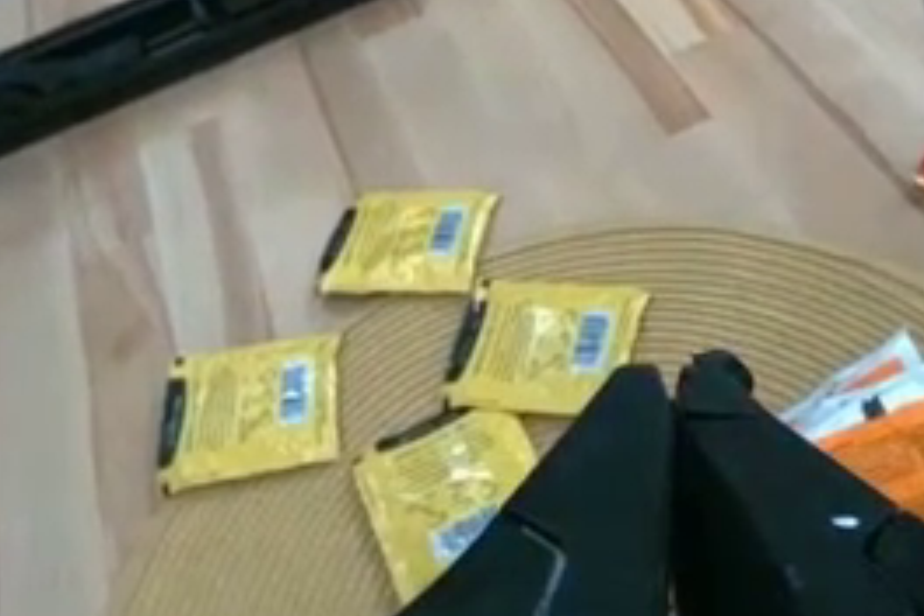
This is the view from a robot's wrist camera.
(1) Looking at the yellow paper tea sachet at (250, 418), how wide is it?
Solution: 7.3 cm.
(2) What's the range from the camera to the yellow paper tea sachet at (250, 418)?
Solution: 46.2 cm.
